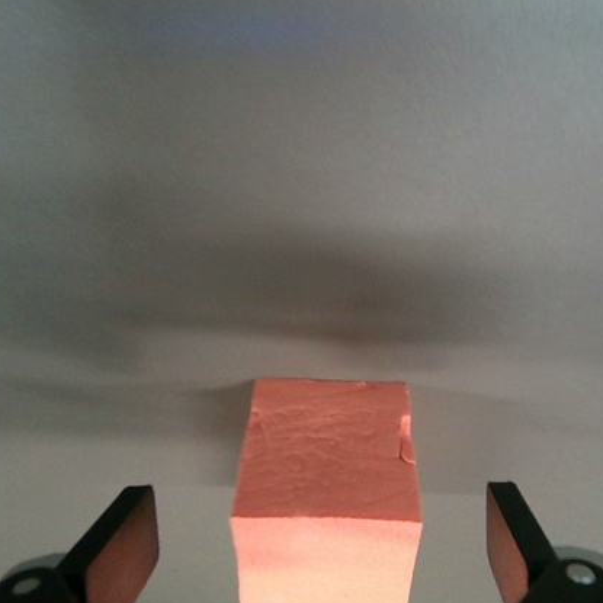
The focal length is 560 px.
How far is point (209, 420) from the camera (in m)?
0.22
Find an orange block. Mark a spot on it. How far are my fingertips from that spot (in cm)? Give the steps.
Where the fingertips would meet: pixel (322, 493), depth ≈ 16.4 cm
Orange block: pixel (324, 522), depth ≈ 15.3 cm
Ahead = object depth - fingertip depth = 15.3 - 16.4 = -1.1 cm
Right of the fingertips ≈ 0.1 cm
Down from the fingertips ≈ 0.4 cm
Total distance = √(ahead² + right² + down²) = √((-1.1)² + 0.1² + 0.4²) = 1.2 cm
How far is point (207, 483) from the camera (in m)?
0.24
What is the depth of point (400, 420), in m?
0.19
